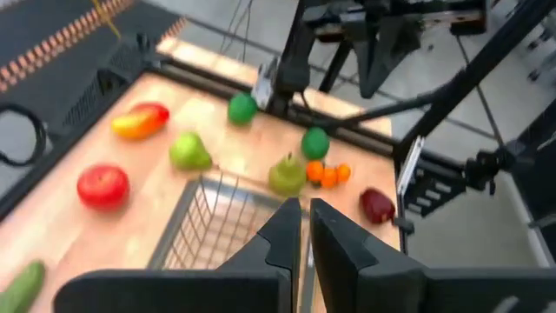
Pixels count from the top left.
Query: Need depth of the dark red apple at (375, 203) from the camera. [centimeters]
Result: 61.7 cm
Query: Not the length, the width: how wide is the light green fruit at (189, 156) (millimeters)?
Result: 72 mm
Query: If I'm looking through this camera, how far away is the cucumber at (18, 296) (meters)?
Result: 0.379 m
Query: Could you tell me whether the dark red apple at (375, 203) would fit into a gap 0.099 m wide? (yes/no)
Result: Yes
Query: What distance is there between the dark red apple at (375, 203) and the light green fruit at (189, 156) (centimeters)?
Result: 40.7 cm
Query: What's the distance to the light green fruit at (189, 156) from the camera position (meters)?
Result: 0.563 m
